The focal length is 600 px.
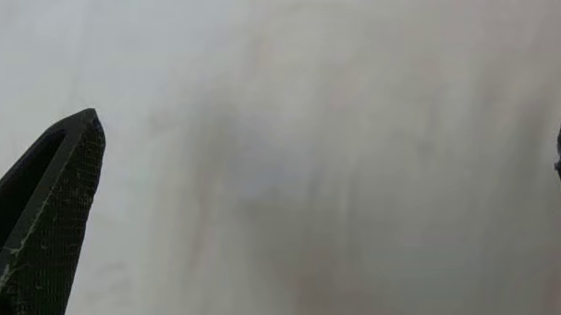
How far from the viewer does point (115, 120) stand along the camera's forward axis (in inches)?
12.32

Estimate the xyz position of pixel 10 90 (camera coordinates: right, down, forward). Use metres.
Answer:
(-0.143, -0.035, 0.316)

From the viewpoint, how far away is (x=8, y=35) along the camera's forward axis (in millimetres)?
321

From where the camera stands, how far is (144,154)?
0.31 metres

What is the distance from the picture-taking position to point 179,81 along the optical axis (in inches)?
12.58

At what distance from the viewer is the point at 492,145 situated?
21.4 cm

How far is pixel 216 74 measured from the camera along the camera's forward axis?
32.2 centimetres

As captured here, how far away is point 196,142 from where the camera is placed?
0.31 meters

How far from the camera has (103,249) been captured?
30.1 centimetres

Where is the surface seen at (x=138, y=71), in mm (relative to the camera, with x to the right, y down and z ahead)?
(-76, -46, 320)

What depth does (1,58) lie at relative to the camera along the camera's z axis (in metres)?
0.32

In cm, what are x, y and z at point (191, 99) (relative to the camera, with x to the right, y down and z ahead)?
(-4.7, -3.1, 31.8)

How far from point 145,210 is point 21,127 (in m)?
0.08
